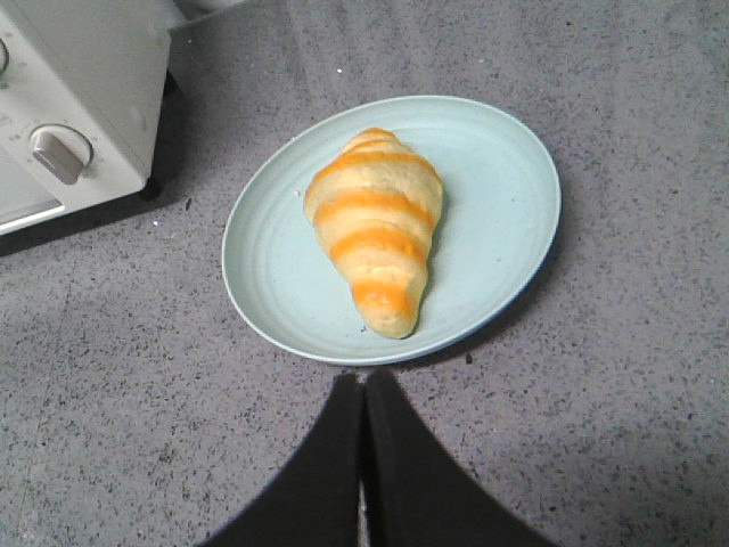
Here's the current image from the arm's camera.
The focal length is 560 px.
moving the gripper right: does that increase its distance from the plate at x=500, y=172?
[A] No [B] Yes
A
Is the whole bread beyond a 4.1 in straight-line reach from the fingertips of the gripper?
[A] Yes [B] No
A
